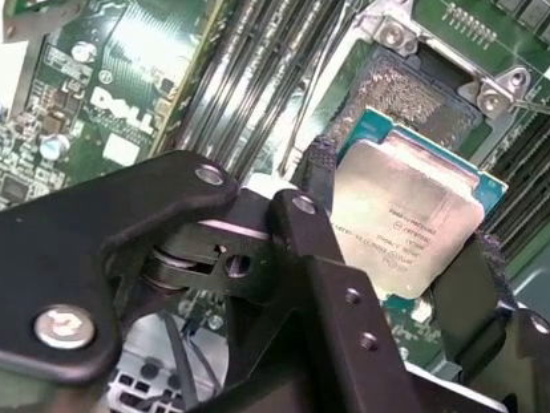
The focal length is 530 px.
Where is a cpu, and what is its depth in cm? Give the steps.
Location: (412, 219)
Endpoints: (335, 174), (462, 249)
Size in pixels = √((462 − 335)² + (249 − 174)²) = 147 px
Physical size ≈ 4.2 cm
Depth = focal length × physical size / size in pixels = 530 × 4.2 / 147 = 15.1 cm
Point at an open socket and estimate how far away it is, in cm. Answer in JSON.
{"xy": [397, 84], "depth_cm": 20.6}
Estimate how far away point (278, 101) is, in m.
0.211
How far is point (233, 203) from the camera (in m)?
0.107
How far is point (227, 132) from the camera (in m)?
0.218
